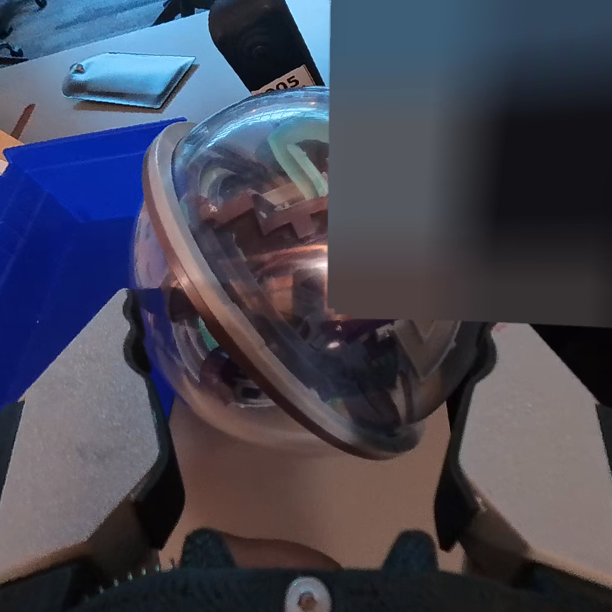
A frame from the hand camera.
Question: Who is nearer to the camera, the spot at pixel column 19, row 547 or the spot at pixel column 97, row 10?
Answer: The spot at pixel column 19, row 547, it seems.

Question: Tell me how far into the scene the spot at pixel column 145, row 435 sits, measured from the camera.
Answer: The spot at pixel column 145, row 435 sits about 7.6 centimetres away.

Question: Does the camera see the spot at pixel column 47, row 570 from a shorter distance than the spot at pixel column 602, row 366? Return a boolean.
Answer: True

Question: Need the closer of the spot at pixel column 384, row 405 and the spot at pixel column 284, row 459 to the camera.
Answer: That would be the spot at pixel column 384, row 405.

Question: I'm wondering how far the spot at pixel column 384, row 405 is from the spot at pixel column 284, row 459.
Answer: It comes to 21.7 centimetres.

